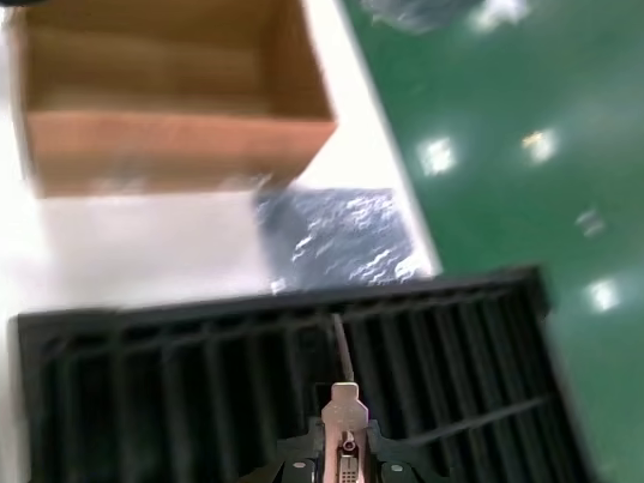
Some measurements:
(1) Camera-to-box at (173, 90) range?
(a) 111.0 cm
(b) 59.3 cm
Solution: b
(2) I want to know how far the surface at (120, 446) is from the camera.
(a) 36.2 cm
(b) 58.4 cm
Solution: a
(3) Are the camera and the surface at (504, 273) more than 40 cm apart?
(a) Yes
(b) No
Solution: a
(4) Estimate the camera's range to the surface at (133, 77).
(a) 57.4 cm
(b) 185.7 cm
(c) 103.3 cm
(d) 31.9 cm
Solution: a
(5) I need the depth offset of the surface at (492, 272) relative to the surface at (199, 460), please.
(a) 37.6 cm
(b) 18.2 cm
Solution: b
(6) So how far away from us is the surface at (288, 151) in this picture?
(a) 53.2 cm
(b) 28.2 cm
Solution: a
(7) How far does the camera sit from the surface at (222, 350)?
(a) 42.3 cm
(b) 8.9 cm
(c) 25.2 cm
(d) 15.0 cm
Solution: a
